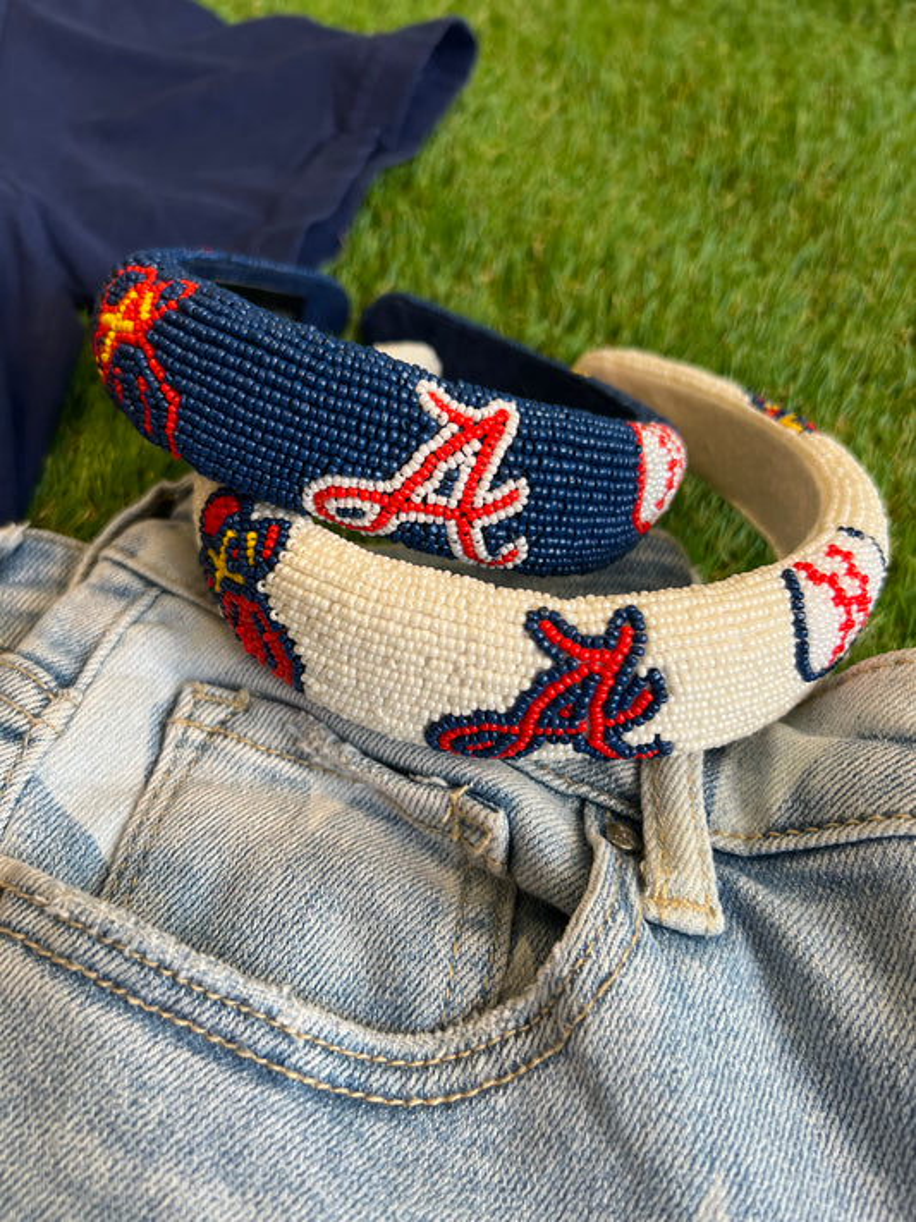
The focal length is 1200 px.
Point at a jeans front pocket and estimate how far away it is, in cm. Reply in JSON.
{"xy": [313, 867], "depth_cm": 25.0}
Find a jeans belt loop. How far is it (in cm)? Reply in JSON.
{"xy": [677, 848], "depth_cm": 24.8}
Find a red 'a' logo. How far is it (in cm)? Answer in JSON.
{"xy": [439, 483], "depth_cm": 25.2}
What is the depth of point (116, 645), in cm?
27.0
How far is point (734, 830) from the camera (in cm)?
25.9
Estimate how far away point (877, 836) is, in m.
0.24
